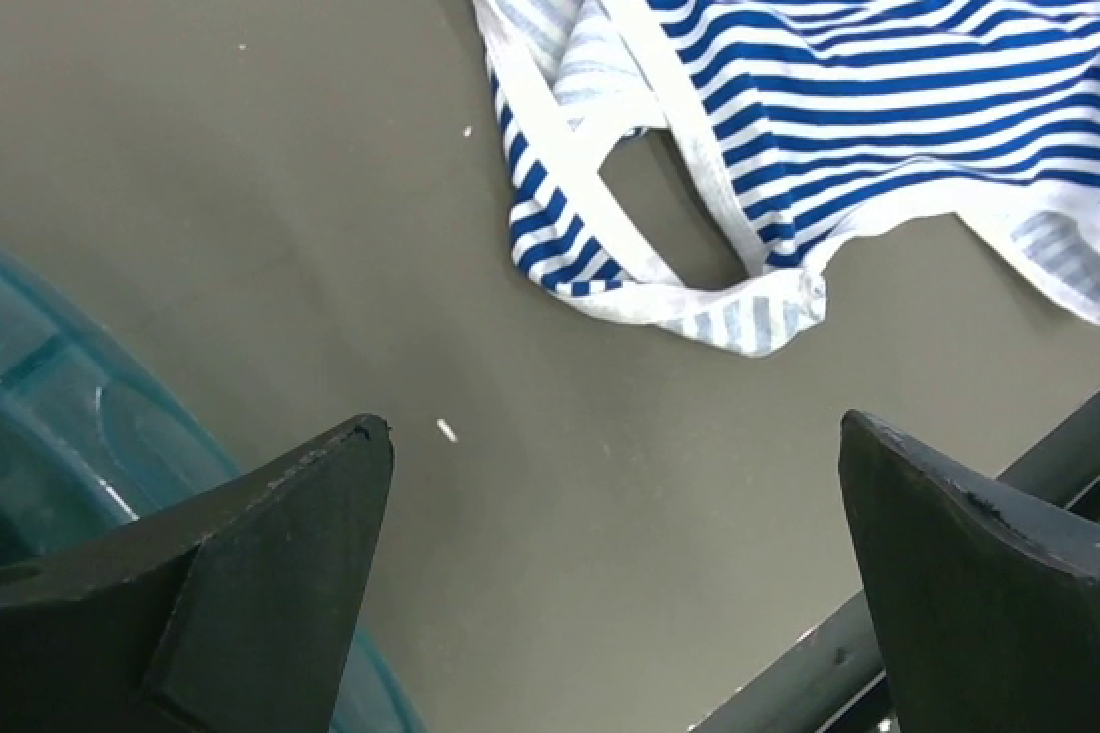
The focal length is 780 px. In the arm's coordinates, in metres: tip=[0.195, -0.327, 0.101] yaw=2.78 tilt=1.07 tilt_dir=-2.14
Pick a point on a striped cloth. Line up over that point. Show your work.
Striped cloth: at (877, 40)
Where the gripper would land: (509, 442)
Gap right in the picture ≈ 0.111 m
Gap up in the picture ≈ 0.128 m
Picture right, in the arm's axes = (cos(yaw), sin(yaw)) = (cos(2.78), sin(2.78)) = (-0.935, 0.354)
Picture up, in the arm's axes = (-sin(yaw), cos(yaw)) = (-0.354, -0.935)
Move = gap right * picture right + gap up * picture up = 0.111 * (-0.935, 0.354) + 0.128 * (-0.354, -0.935) = (-0.149, -0.080) m
Goal = tip + move = (0.195, -0.327) + (-0.149, -0.080) = (0.046, -0.407) m
Length of the move = sqrt((-0.149)^2 + (-0.080)^2) = 0.169 m
Lined up already (within 0.02 m)? 0.169 >= 0.02, so no
